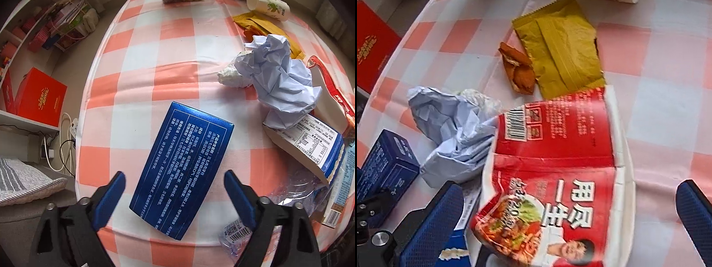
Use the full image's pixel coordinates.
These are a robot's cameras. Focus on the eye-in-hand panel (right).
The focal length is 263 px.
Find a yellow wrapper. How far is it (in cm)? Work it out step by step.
Location: (563, 45)
Edges: (530, 64), (596, 35)
Size in the image = √((596 − 530)² + (64 − 35)²) = 72 px
Physical size ≈ 7.1 cm
Depth = focal length × physical size / size in the image = 263 × 7.1 / 72 = 25.9 cm
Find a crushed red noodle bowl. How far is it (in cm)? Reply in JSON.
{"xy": [563, 174], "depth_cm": 16.5}
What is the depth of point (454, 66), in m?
0.30
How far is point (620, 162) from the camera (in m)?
0.16
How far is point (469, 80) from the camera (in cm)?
28.0
